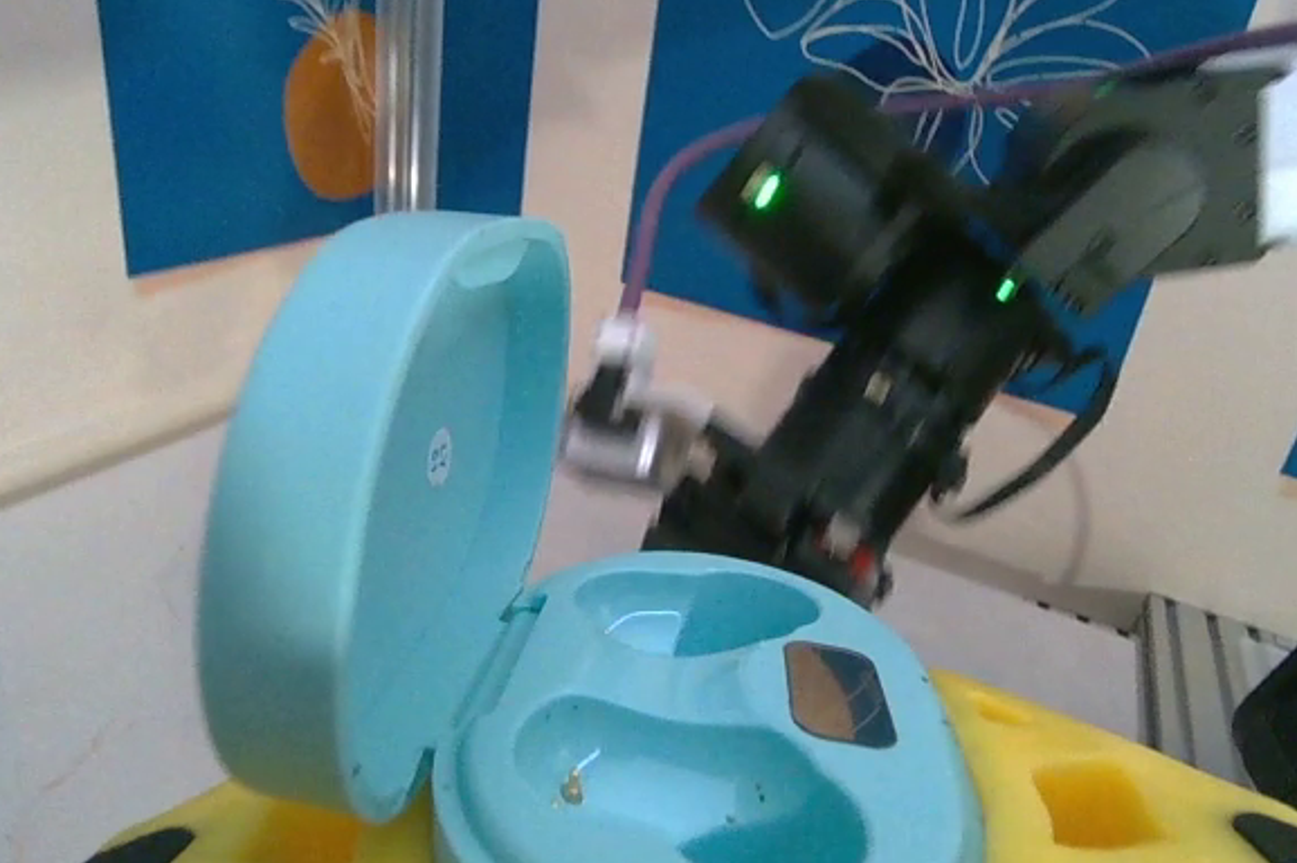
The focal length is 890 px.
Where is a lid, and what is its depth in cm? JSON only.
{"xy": [306, 652], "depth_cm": 4.9}
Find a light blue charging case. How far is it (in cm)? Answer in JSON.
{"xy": [686, 747], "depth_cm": 6.9}
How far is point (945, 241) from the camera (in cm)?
30.3
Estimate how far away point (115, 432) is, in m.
0.652
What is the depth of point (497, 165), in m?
0.815
